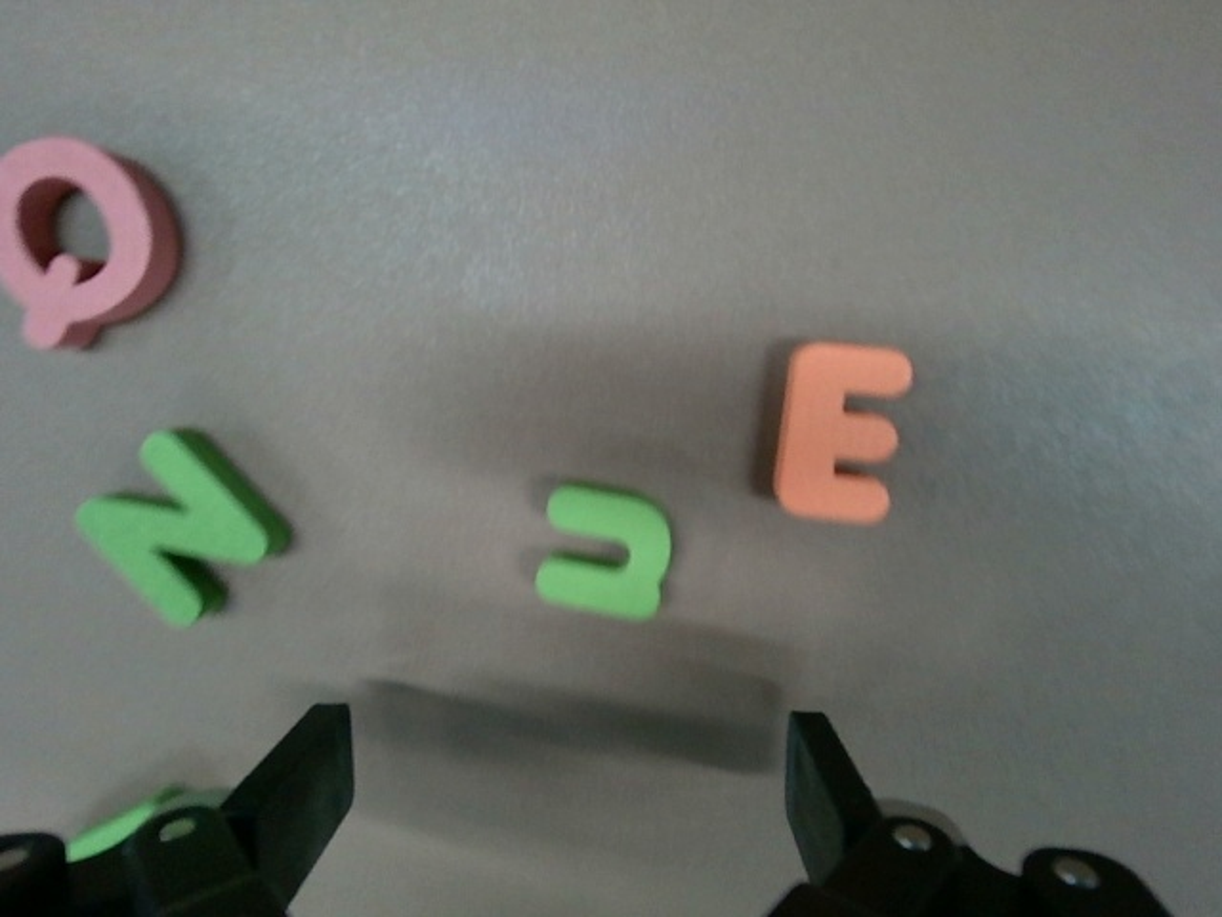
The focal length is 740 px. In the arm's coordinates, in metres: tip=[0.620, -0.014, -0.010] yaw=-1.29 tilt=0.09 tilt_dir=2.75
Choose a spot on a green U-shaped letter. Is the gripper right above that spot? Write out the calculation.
Green U-shaped letter: at (644, 556)
Going straight down, the gripper lands at: (570, 746)
Error right in the picture ≈ 0.018 m
Error up in the picture ≈ 0.049 m
Picture right, in the arm's axes = (cos(yaw), sin(yaw)) = (cos(-1.29), sin(-1.29)) = (0.277, -0.961)
Picture up, in the arm's axes = (-sin(yaw), cos(yaw)) = (0.961, 0.277)
Move = error right × picture right + error up × picture up = 0.018 × (0.277, -0.961) + 0.049 × (0.961, 0.277) = (0.052, -0.004) m
Target = tip + move = (0.620, -0.014) + (0.052, -0.004) = (0.672, -0.018) m
Distance to move = √(0.052² + (-0.004)²) = 0.052 m
Lined up (within 0.02 m)? 0.052 ≥ 0.02, so no
